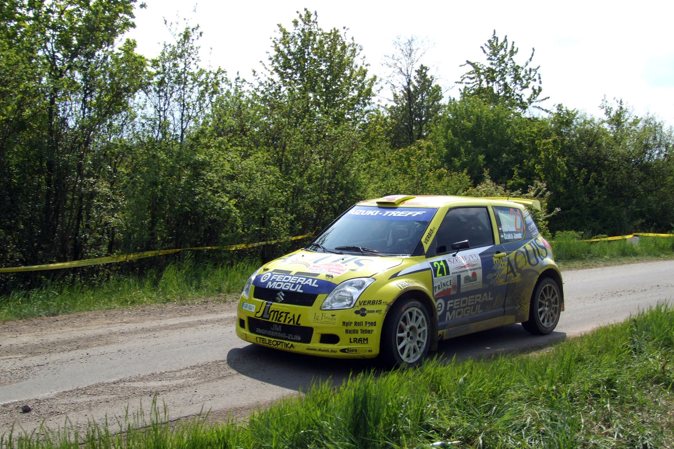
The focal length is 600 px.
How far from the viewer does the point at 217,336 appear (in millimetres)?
7746

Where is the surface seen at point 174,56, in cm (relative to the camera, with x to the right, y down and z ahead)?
(-365, -377, 1351)

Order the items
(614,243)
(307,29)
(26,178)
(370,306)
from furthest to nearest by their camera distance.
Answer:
1. (307,29)
2. (614,243)
3. (26,178)
4. (370,306)

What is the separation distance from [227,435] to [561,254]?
16.3 metres

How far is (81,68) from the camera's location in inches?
494

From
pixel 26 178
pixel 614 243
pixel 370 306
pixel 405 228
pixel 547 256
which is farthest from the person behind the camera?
pixel 614 243

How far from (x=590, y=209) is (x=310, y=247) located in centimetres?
2906

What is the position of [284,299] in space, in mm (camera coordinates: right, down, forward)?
(-539, 772, 6242)

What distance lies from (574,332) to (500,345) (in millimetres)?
1494

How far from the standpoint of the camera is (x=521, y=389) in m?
5.06

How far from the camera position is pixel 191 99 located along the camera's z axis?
1389 cm

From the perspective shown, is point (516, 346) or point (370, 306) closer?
point (370, 306)

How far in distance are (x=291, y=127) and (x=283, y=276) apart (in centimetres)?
1011

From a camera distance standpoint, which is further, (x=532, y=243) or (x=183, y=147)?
(x=183, y=147)

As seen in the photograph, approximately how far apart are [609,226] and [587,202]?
5.66ft

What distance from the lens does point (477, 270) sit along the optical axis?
23.8 ft

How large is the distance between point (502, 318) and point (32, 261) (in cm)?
928

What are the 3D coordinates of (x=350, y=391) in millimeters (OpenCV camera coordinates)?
(104, 1264, 4578)

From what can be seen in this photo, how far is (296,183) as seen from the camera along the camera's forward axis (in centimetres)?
1522

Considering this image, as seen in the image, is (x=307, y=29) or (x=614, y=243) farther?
(x=307, y=29)

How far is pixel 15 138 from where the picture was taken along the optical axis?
38.2 ft

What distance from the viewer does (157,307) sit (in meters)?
9.76

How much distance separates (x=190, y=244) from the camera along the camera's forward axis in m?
13.0
